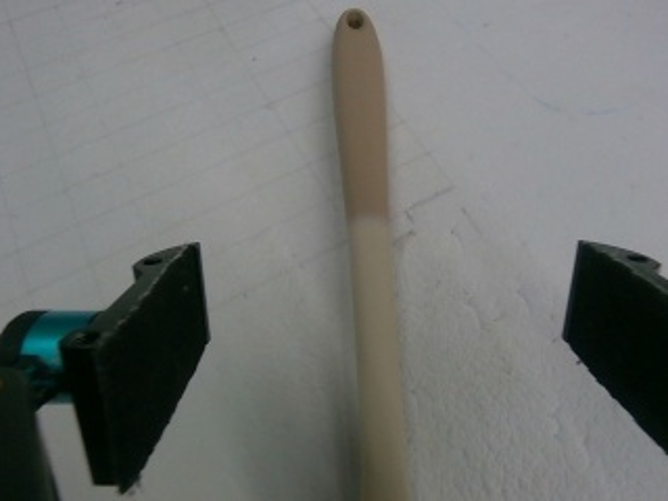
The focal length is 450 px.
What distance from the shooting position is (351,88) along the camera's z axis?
0.197m

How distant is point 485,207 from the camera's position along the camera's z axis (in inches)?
7.17

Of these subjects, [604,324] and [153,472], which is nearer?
[604,324]

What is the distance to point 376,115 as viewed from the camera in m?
0.193

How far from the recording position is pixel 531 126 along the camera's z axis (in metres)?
0.199

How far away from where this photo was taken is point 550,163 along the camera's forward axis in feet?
0.625

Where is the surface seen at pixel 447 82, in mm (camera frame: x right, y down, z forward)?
(53, -79, 211)

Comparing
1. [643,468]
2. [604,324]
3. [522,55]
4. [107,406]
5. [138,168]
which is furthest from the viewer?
[522,55]

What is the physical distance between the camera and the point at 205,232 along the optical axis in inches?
7.09

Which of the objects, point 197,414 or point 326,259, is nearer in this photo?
point 197,414

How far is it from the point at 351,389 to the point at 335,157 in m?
0.096

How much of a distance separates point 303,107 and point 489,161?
8.6 cm

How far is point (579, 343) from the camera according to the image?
0.314 feet

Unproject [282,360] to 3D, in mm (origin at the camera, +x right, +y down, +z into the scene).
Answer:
(-18, 38, 158)

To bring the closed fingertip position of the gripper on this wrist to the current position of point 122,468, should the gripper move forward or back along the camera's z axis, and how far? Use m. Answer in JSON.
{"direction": "back", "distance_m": 0.046}

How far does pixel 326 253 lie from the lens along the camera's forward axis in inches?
6.90

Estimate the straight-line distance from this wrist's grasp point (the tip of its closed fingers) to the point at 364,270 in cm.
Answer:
5.3

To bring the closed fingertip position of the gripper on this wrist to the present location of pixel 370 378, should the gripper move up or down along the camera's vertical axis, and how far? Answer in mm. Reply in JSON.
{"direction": "down", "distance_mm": 34}

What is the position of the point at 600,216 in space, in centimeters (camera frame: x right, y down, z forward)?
(10.6, -1.4, 17.9)

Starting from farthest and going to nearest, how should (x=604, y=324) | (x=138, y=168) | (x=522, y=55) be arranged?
(x=522, y=55) > (x=138, y=168) > (x=604, y=324)

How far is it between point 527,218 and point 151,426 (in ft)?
0.511

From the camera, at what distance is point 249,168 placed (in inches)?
7.60

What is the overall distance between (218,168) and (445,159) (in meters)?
0.097

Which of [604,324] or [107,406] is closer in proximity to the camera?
[107,406]

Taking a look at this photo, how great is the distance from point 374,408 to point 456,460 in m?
0.031

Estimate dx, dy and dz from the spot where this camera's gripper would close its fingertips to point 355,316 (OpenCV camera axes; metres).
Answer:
(-0.002, 0.015, 0.049)

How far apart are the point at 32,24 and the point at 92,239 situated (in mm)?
137
